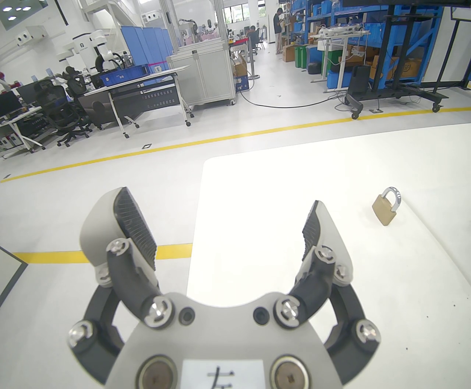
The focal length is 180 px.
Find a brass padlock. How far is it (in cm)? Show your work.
Position in the image: (385, 211)
Opposite edges: (377, 197), (395, 211)
Span in the image = √((395 − 377)² + (211 − 197)²) = 23 px
Physical span ≈ 3.8 cm
Distance from the camera = focal length × physical span ÷ span in the image = 180 × 3.8 ÷ 23 = 29.7 cm
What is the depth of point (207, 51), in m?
2.607
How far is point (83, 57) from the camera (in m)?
2.901
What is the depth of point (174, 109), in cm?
337.2
